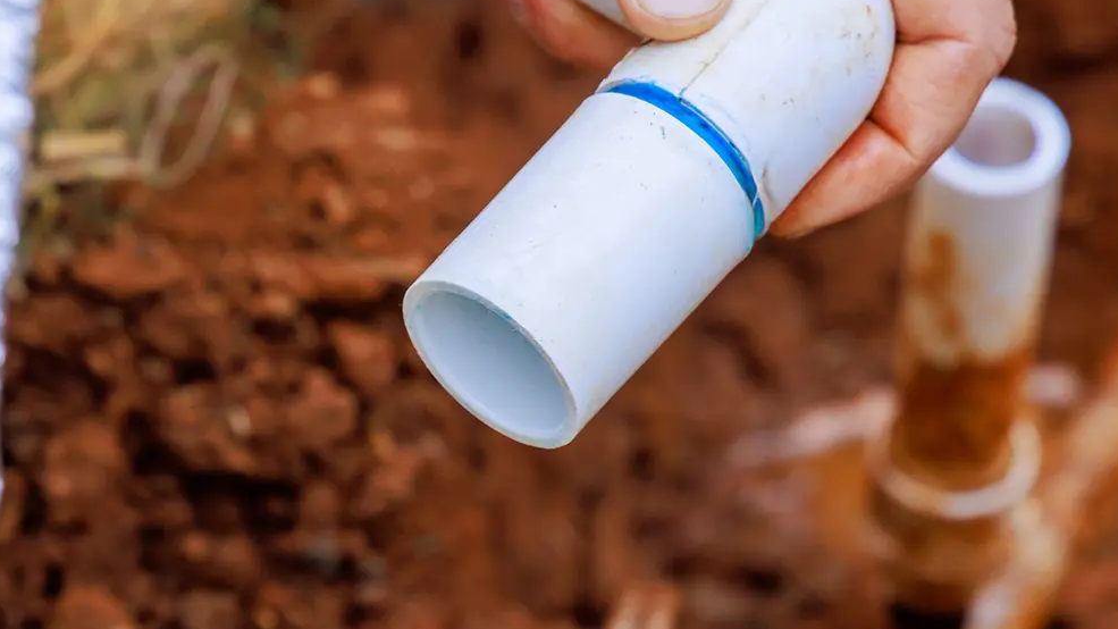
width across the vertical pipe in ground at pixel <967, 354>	4 cm
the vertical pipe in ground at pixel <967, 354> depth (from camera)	79 cm
